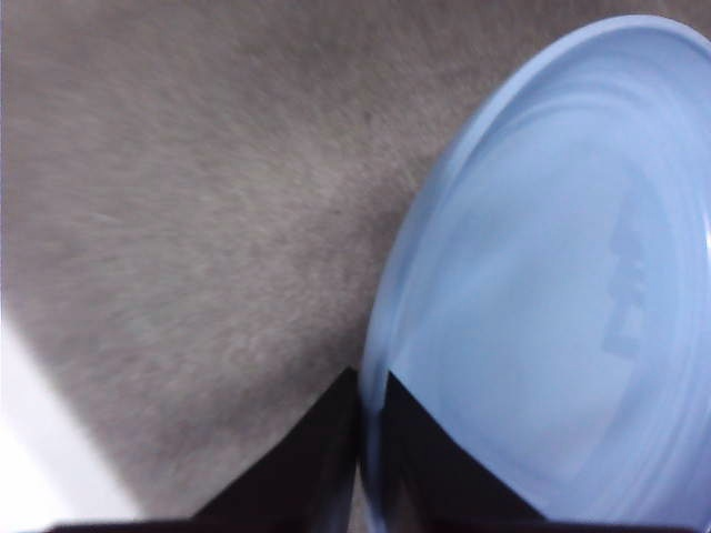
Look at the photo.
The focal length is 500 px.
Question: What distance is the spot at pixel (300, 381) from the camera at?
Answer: 18.2 centimeters.

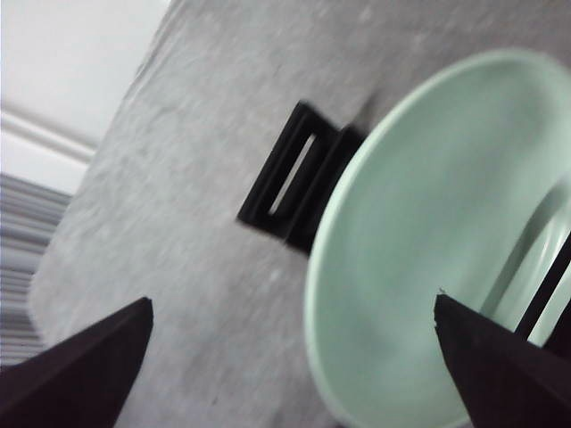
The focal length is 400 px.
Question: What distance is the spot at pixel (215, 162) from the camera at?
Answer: 52.0 centimeters.

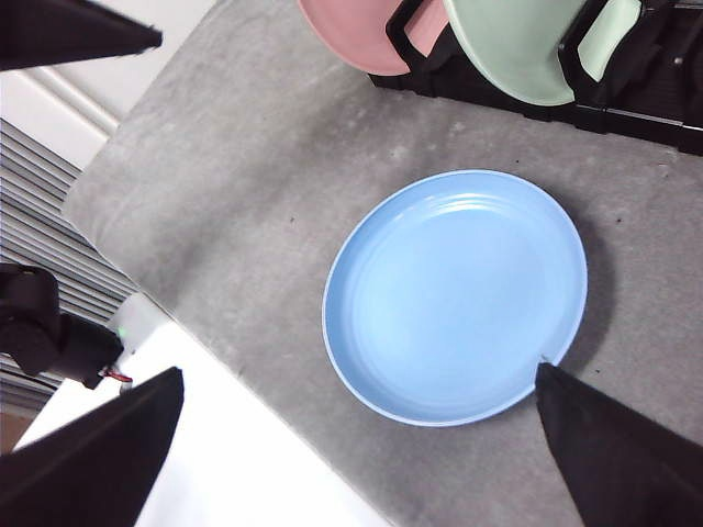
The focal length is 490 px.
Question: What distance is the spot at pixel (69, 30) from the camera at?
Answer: 20.2 centimeters.

